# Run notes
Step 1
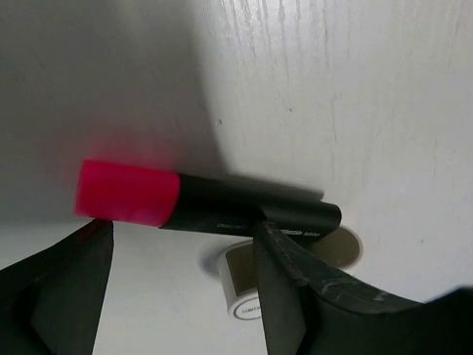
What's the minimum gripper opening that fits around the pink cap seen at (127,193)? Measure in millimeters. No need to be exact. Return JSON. {"answer_mm": 20}
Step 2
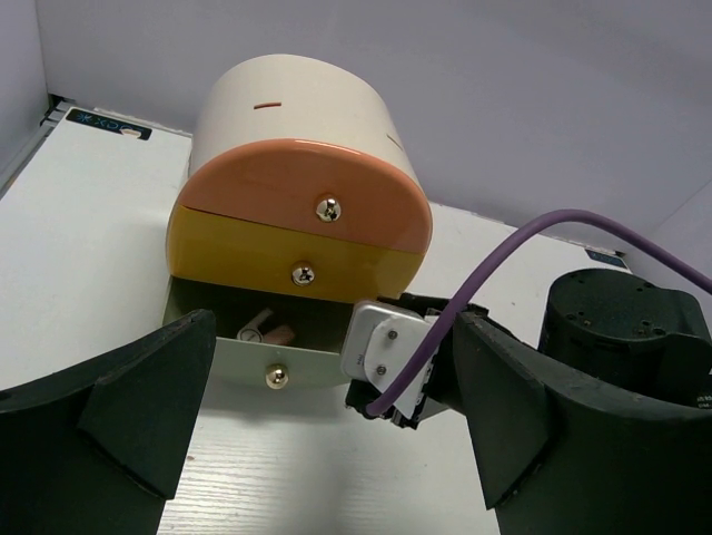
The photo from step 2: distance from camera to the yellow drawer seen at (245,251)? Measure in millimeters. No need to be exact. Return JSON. {"answer_mm": 364}
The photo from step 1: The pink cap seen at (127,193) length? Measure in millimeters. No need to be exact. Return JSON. {"answer_mm": 33}
